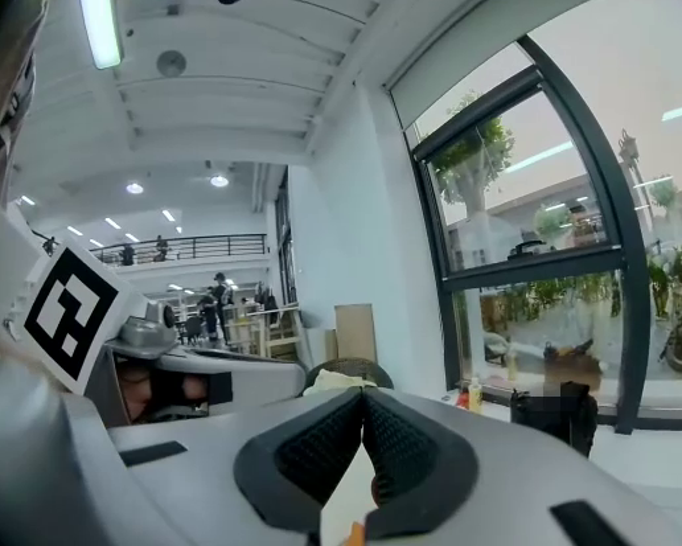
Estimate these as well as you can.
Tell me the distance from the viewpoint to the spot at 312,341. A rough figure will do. 1983 mm
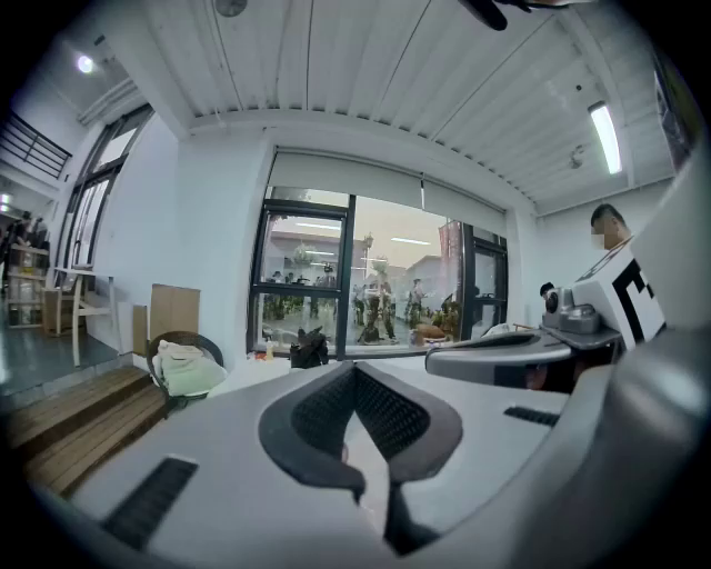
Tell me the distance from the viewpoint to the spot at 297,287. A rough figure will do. 1577 mm
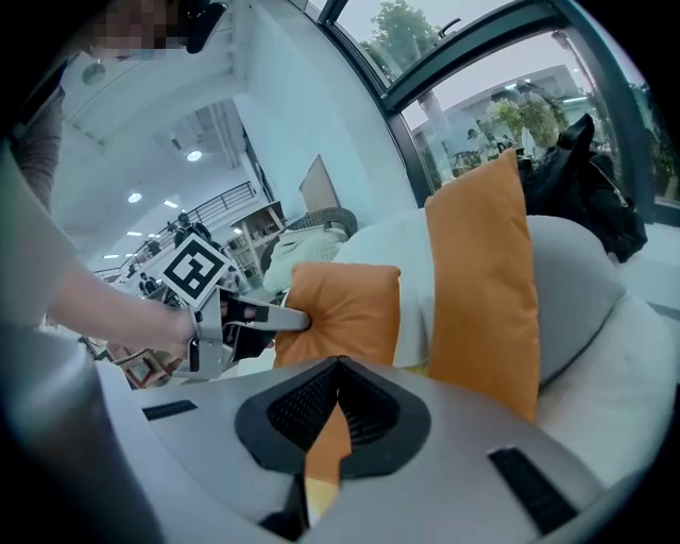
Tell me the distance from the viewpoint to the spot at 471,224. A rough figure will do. 171 mm
